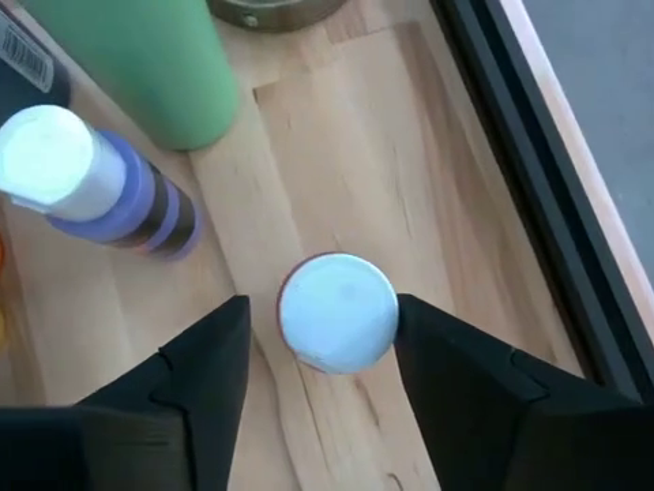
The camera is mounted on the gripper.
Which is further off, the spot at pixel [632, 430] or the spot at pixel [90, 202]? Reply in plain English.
Checking the spot at pixel [632, 430] against the spot at pixel [90, 202], the farther from the camera turns out to be the spot at pixel [90, 202].
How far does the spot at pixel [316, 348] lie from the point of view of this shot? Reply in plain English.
The spot at pixel [316, 348] has a depth from the camera of 96 millimeters.
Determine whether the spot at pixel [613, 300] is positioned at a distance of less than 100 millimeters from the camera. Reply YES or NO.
NO
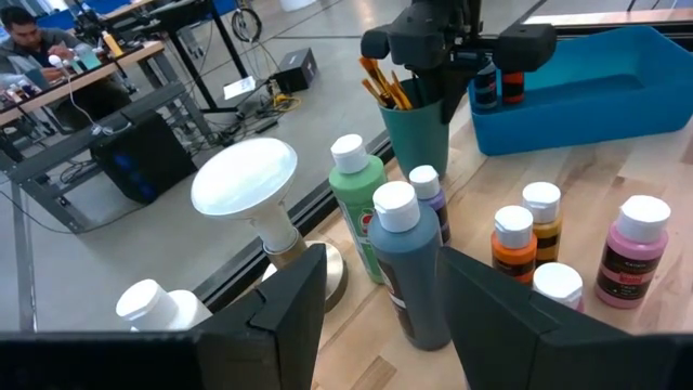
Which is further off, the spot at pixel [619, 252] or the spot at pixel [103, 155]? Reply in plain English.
Checking the spot at pixel [619, 252] against the spot at pixel [103, 155], the farther from the camera turns out to be the spot at pixel [103, 155].
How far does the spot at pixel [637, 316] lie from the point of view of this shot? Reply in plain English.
The spot at pixel [637, 316] has a depth from the camera of 277 millimeters.
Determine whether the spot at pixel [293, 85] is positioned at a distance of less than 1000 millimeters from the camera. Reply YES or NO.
NO
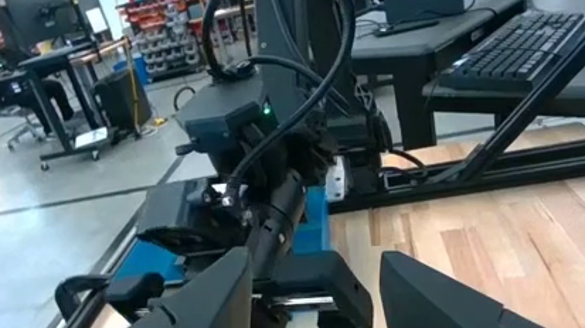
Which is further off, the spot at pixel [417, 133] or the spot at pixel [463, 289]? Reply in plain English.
Checking the spot at pixel [417, 133] against the spot at pixel [463, 289], the farther from the camera turns out to be the spot at pixel [417, 133].
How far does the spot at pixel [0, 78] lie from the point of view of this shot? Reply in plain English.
The spot at pixel [0, 78] has a depth from the camera of 3825 millimeters.
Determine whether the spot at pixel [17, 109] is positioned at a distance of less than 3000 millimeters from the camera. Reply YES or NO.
NO
